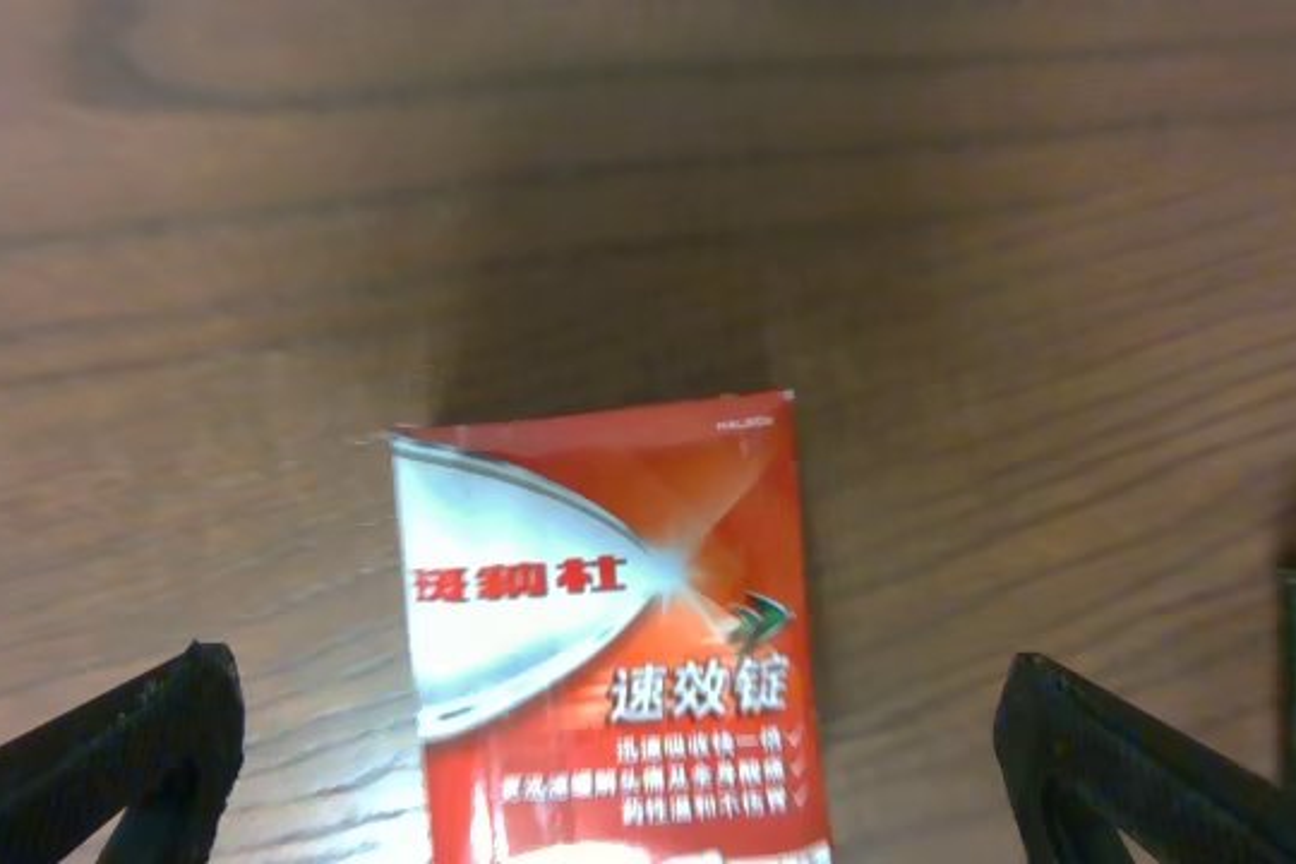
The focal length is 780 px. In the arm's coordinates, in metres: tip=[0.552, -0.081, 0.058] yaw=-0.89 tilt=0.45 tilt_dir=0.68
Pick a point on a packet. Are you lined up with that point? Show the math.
Packet: pixel (601, 526)
Going straight down, the gripper lands at: (617, 646)
Gap right in the picture ≈ -0.003 m
Gap up in the picture ≈ 0.020 m
Picture right, in the arm's axes = (cos(yaw), sin(yaw)) = (cos(-0.89), sin(-0.89)) = (0.629, -0.777)
Picture up, in the arm's axes = (-sin(yaw), cos(yaw)) = (0.777, 0.629)
Move = gap right · picture right + gap up · picture up = -0.003 · (0.629, -0.777) + 0.020 · (0.777, 0.629) = (0.014, 0.015) m
Target = tip + move = (0.552, -0.081) + (0.014, 0.015) = (0.566, -0.066) m
Distance to move = √(0.014² + 0.015²) = 0.021 m
Lined up (within 0.02 m)? 0.021 ≥ 0.02, so no
